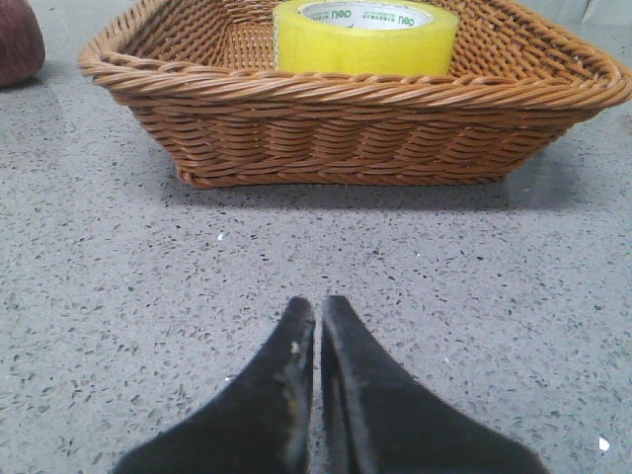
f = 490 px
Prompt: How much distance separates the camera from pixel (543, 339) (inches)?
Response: 6.9

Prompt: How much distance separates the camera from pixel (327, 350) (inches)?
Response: 4.0

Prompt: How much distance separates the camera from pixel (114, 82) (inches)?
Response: 7.3

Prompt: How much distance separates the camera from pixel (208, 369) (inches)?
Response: 6.3

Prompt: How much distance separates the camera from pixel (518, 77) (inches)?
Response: 11.3

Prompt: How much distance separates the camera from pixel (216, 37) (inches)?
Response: 15.6

